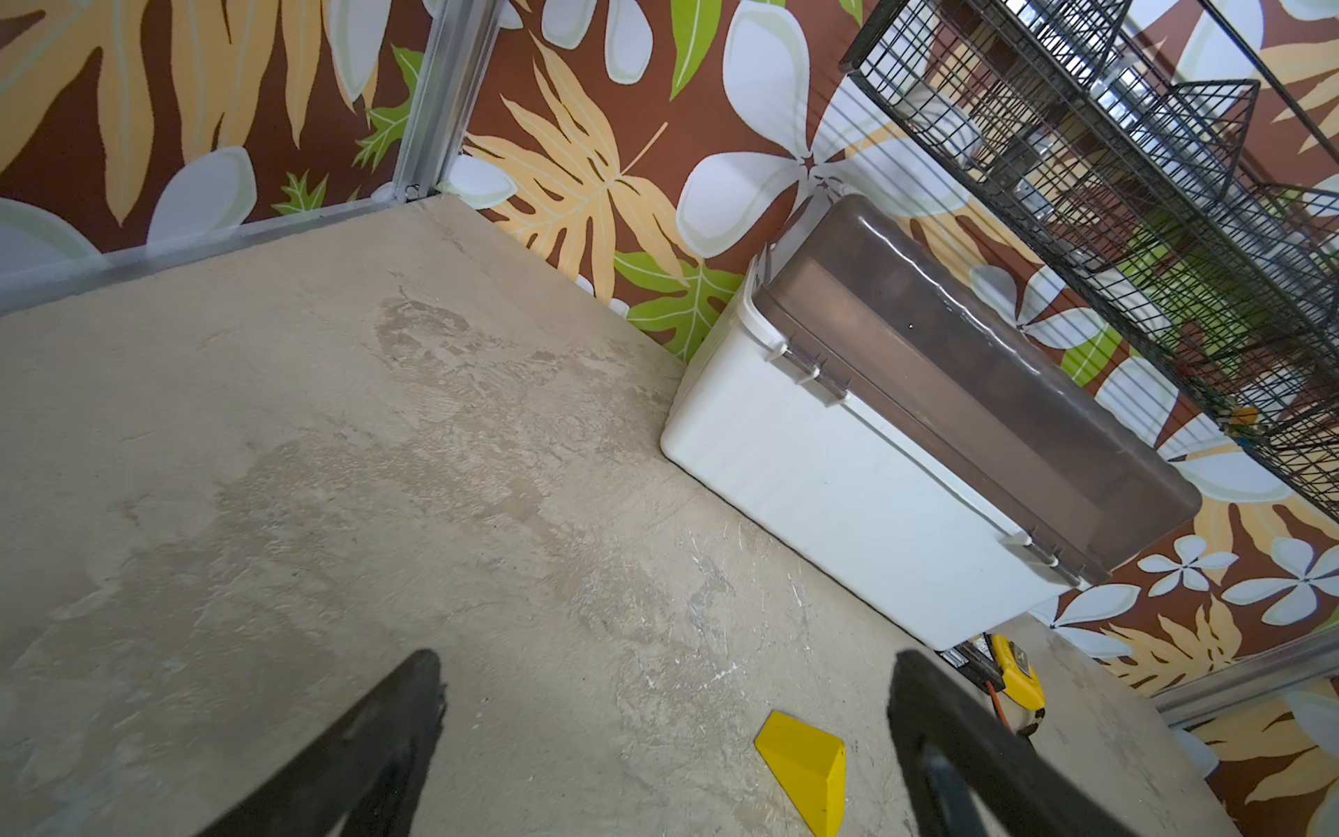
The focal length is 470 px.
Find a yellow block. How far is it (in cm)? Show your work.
Location: (802, 754)
Opposite edges: (782, 787), (844, 746)
Size in pixels = √((844 - 782)² + (787 - 746)²) = 74 px
Actual size ≈ 3.9 cm
Depth = focal length × actual size / size in pixels = 470 × 3.9 / 74 = 24.8 cm
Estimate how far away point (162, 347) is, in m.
0.218
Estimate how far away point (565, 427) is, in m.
0.340
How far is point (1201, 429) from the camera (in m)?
0.512
